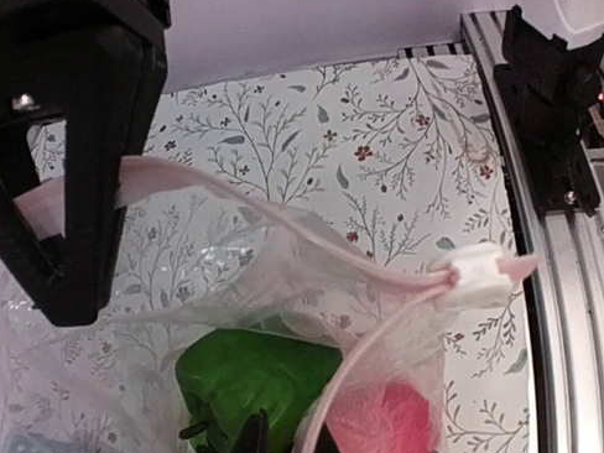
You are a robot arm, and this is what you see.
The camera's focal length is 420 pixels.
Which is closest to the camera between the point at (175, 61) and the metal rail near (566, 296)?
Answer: The metal rail near (566, 296).
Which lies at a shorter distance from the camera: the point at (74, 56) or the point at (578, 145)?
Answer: The point at (74, 56).
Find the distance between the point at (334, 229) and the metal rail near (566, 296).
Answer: Approximately 224 mm.
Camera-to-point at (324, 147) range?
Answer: Approximately 452 mm.
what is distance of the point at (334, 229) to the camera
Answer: Approximately 403 mm.
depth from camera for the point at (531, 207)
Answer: Approximately 359 mm.
